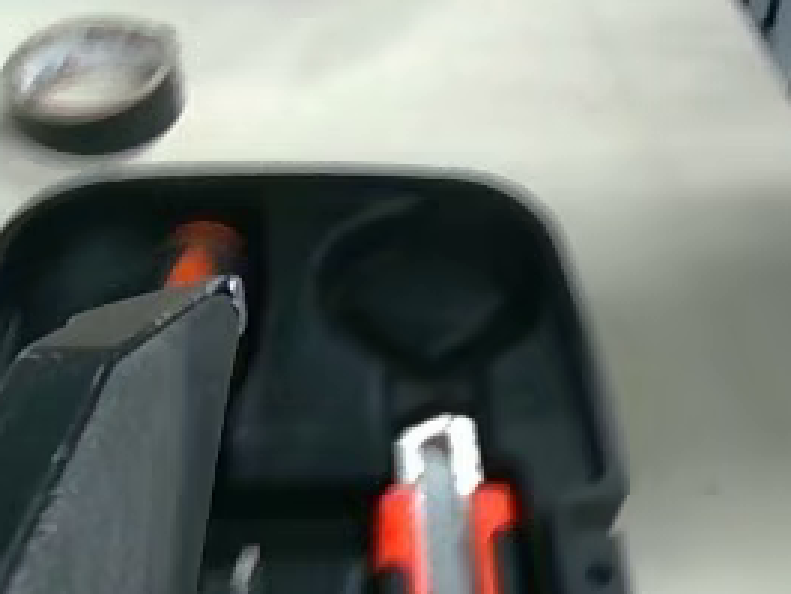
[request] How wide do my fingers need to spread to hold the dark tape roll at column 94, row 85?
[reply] 5.3 centimeters
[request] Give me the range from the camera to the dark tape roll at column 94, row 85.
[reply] 36.1 centimeters
